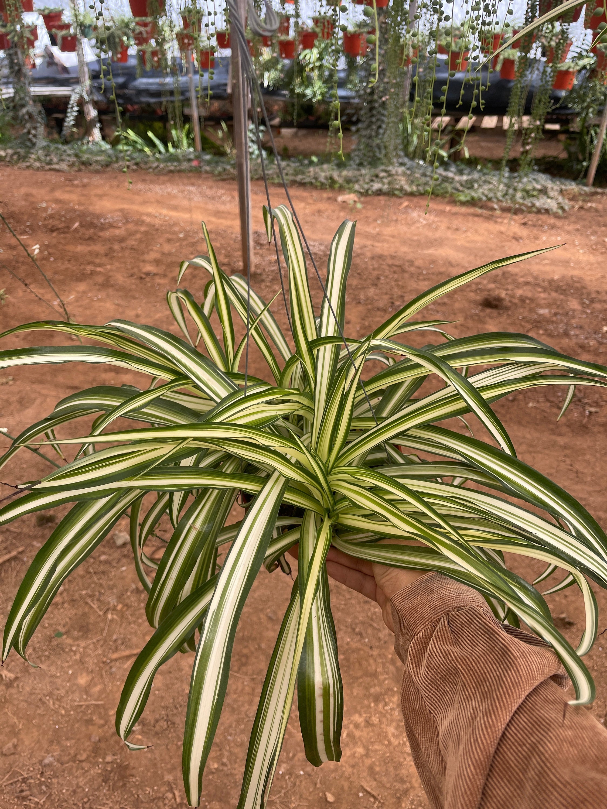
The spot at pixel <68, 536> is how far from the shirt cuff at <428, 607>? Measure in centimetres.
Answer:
The distance separating the shirt cuff at <428, 607> and the spot at pixel <68, 536> is roughly 42.3 centimetres.
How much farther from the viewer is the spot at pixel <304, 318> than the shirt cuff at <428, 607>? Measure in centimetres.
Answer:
From the viewpoint, the spot at pixel <304, 318> is farther than the shirt cuff at <428, 607> by approximately 24.4 centimetres.
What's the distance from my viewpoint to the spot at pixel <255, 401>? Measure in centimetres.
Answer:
Looking through the camera, the spot at pixel <255, 401> is about 82.7 centimetres away.
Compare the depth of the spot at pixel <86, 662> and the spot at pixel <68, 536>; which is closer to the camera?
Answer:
Between the spot at pixel <86, 662> and the spot at pixel <68, 536>, the one closer to the camera is the spot at pixel <68, 536>.
